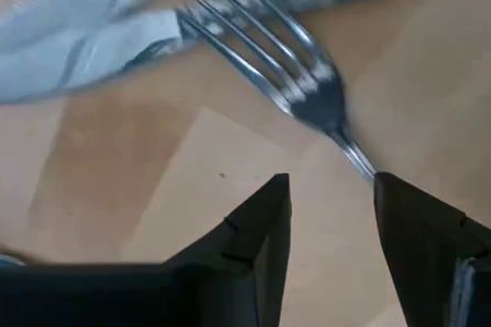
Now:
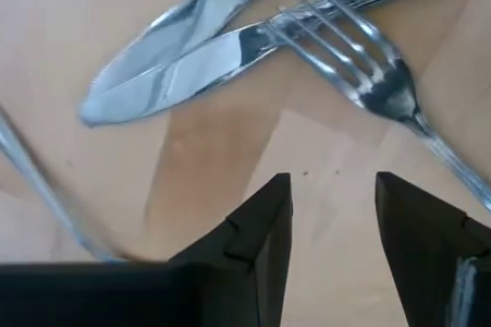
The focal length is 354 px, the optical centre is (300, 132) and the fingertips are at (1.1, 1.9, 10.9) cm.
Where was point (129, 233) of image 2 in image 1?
[9, 229]
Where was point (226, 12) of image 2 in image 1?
out of view
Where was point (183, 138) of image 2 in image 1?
[82, 128]
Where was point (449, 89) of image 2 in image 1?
[377, 104]
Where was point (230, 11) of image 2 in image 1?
out of view
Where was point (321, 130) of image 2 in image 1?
[242, 132]
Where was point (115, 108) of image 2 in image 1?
[5, 81]
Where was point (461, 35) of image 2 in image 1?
[395, 50]
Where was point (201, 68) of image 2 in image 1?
[121, 47]
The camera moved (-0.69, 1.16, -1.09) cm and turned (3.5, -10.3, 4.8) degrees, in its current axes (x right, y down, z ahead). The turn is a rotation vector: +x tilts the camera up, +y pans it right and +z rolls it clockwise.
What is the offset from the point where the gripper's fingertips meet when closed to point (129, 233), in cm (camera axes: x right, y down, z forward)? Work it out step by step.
Match in image 1: (9, 229)
Lens distortion: small
Without the rotation = (9, 229) rotated by (-3.5, 10.3, -4.8) degrees = (107, 259)
Shift in y = 259 - 233 = 26 px
Pixels from centre = 259 - 132 = 127 px
Depth = (focal length * move down - pixels from centre * move ahead) / shift = (354 * 1.16 - 127 * (-1.09)) / 26 = (410.64 - (-138.43)) / 26 = 549.07 / 26 = 21.1 cm
Right of the camera = (x - centre x) * depth / focal length = (129 - 300) * 21.1 / 354 = -10.2 cm
Down from the camera = (y - centre y) * depth / focal length = (233 - 132) * 21.1 / 354 = 6.0 cm
Offset = (right, down, depth) - fingertips = (-10.2, 6.0, 21.1) - (1.1, 1.9, 10.9) = (-11.3, 4.1, 10.2) cm
Between the fingers? no
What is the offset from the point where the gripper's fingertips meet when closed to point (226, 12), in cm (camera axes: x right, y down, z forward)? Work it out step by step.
Match in image 1: out of view, so can't triangulate
Depth by eye ≈ 14.7 cm
Right of the camera = (x - centre x) * depth / focal length = (226 - 300) * 14.7 / 354 = -3.1 cm
Down from the camera = (y - centre y) * depth / focal length = (12 - 132) * 14.7 / 354 = -5.0 cm
Offset = (right, down, depth) - fingertips = (-3.1, -5.0, 14.7) - (1.1, 1.9, 10.9) = (-4.2, -6.9, 3.8) cm
Between the fingers? no
